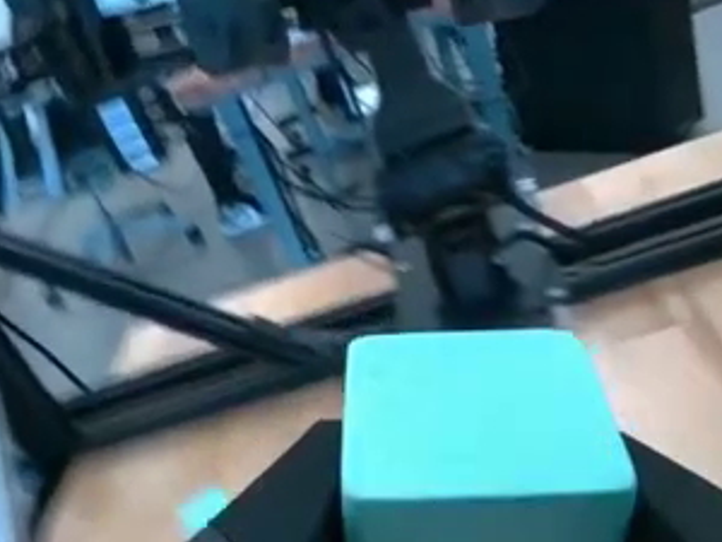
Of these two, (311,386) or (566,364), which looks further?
(311,386)

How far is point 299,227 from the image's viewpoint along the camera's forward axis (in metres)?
2.01

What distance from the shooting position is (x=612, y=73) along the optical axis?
93.40 inches

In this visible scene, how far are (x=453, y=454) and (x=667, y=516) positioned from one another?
2.2 centimetres

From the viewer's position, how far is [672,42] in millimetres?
2326

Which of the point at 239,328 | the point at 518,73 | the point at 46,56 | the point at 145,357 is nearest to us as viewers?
the point at 239,328

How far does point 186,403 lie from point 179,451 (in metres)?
0.04

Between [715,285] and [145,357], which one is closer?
[715,285]

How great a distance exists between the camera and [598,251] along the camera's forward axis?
0.59m

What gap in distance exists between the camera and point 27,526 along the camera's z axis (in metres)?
0.57

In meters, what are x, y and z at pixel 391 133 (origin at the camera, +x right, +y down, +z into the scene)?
(0.021, -0.093, 0.536)

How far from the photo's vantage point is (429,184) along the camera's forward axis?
1.715ft

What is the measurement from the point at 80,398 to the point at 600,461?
25.28 inches

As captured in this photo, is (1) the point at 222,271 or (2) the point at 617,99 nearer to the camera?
(2) the point at 617,99

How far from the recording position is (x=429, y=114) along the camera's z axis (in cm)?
53.8

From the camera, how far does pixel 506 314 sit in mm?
551

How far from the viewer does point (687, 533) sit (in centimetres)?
6.9

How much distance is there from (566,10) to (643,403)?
2141 millimetres

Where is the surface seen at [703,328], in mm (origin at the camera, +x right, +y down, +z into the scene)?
(224, 38, 494)

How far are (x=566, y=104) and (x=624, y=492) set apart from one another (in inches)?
101.96

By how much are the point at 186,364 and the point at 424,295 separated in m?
0.21

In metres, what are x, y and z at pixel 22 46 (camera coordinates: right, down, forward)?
(-0.746, -0.492, 1.778)

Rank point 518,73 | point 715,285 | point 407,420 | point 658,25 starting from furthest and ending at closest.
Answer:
point 518,73 > point 658,25 > point 715,285 > point 407,420
